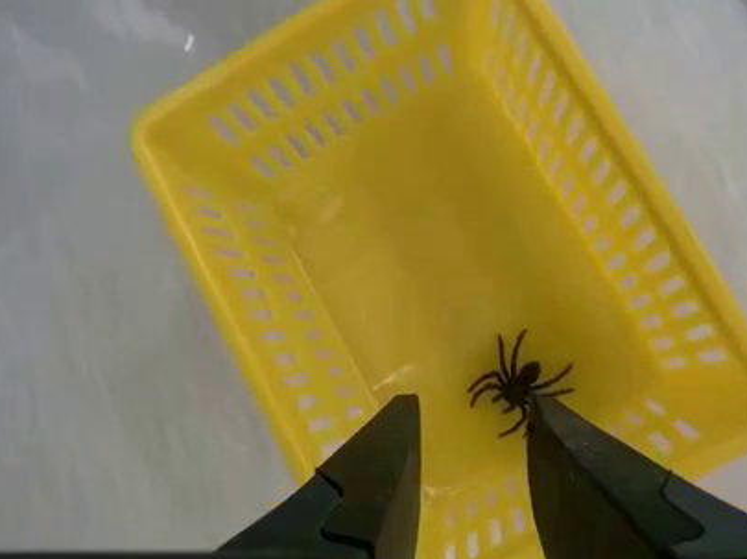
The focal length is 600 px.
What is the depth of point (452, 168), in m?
0.205
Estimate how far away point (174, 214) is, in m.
0.162
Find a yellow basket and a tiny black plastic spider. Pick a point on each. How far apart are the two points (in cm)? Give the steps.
Yellow basket: at (410, 194), depth: about 20.7 cm
Tiny black plastic spider: at (513, 380), depth: about 19.7 cm
Gap across the image: about 7.2 cm
Depth gap = 20.7 - 19.7 = 1.0 cm
Total distance = sqrt(gap across the image^2 + depth gap^2) = sqrt(7.2^2 + 1.0^2) = 7.3 cm
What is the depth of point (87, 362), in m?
0.225
